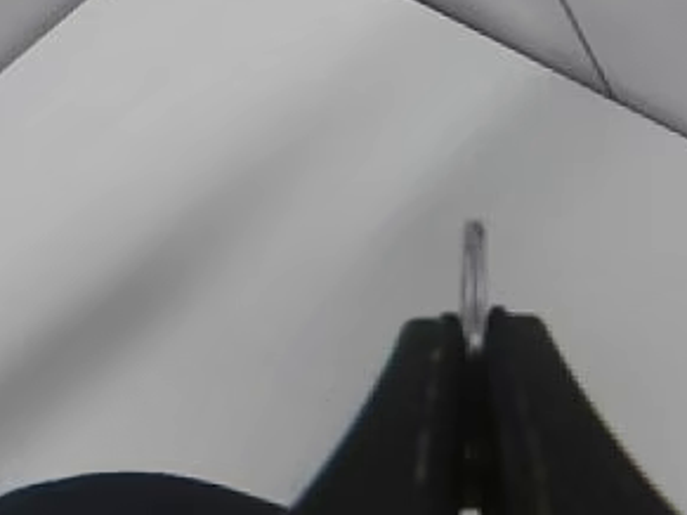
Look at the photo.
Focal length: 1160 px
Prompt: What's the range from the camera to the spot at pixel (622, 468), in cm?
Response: ~8.7 cm

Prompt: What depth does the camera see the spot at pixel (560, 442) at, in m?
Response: ~0.091 m

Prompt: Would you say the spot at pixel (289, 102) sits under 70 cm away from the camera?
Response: yes

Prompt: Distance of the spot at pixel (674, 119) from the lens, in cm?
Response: ~42.2 cm

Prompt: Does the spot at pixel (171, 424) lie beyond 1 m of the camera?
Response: no

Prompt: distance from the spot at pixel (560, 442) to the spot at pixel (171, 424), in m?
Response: ~0.396 m

